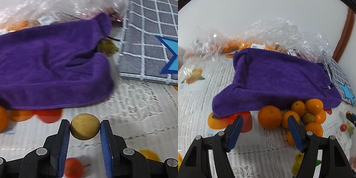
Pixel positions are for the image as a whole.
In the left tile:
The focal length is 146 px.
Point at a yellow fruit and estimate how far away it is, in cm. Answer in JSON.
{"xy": [84, 126], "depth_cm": 11.1}
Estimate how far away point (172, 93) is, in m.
0.178
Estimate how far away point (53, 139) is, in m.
0.090
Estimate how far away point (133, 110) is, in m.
0.171
